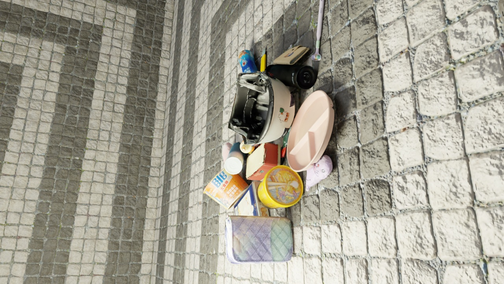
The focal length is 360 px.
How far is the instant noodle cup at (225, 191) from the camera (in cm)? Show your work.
Edge pixels: (237, 174), (217, 202)
Physical span: about 13.1 cm
Span in pixels = sqrt((237 - 217)^2 + (202 - 174)^2) = 34 px
Depth = focal length * physical span / span in pixels = 360 * 13.1 / 34 = 138.7 cm
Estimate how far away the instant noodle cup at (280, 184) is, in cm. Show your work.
Edge pixels: (257, 188), (303, 188)
Physical span: about 13.4 cm
Span in pixels = 303 - 257 = 46 px
Depth = focal length * physical span / span in pixels = 360 * 13.4 / 46 = 104.9 cm
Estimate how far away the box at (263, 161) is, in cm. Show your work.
Edge pixels: (245, 176), (280, 146)
Physical span: about 15.1 cm
Span in pixels = sqrt((280 - 245)^2 + (176 - 146)^2) = 46 px
Depth = focal length * physical span / span in pixels = 360 * 15.1 / 46 = 118.2 cm
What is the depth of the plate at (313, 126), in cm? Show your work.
Edge pixels: (325, 92), (296, 171)
Physical span: about 23.0 cm
Span in pixels = sqrt((325 - 296)^2 + (171 - 92)^2) = 84 px
Depth = focal length * physical span / span in pixels = 360 * 23.0 / 84 = 98.6 cm
